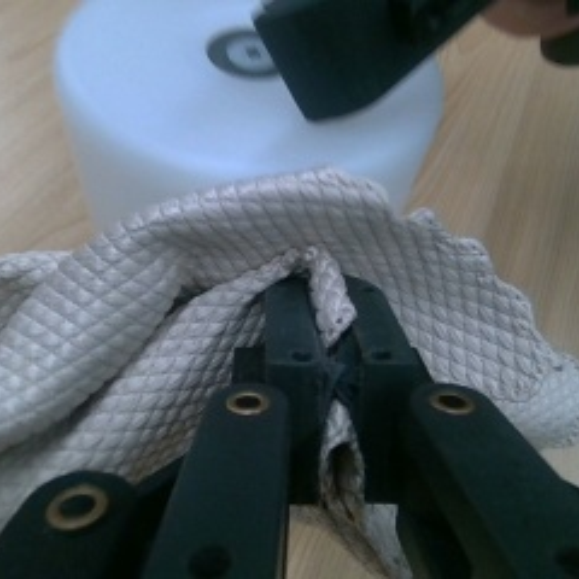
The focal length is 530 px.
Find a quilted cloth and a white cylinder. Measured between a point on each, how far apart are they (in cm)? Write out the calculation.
Quilted cloth: at (47, 375), depth ≈ 8.9 cm
White cylinder: at (182, 126), depth ≈ 9.8 cm
Offset in the image plane ≈ 5.0 cm
Depth offset = 9.8 - 8.9 = 0.9 cm
Total distance = sqrt(offset in the image plane^2 + depth offset^2) = sqrt(5.0^2 + 0.9^2) = 5.1 cm
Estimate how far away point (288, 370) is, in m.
0.08
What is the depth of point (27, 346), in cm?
9.1
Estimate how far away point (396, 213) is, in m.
0.09
